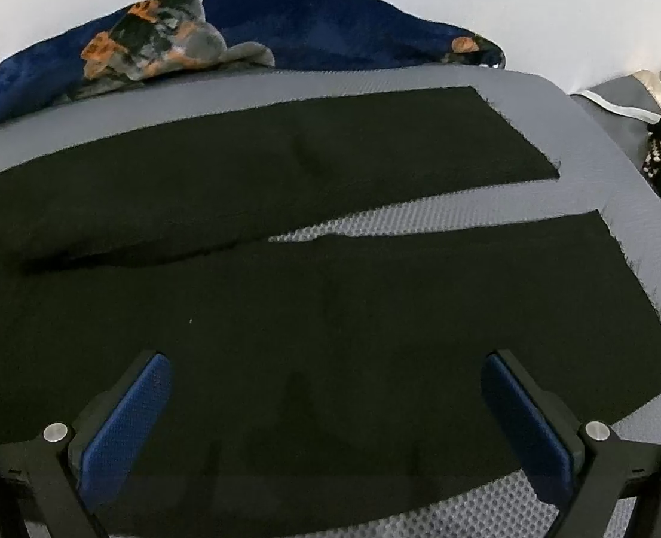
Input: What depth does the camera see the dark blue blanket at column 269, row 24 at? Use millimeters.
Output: 396mm
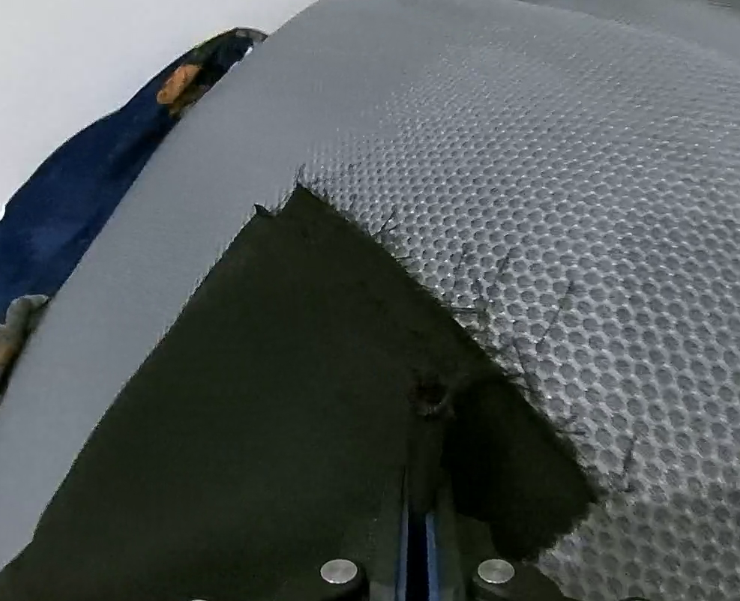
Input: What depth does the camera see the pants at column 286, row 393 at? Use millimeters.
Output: 151mm
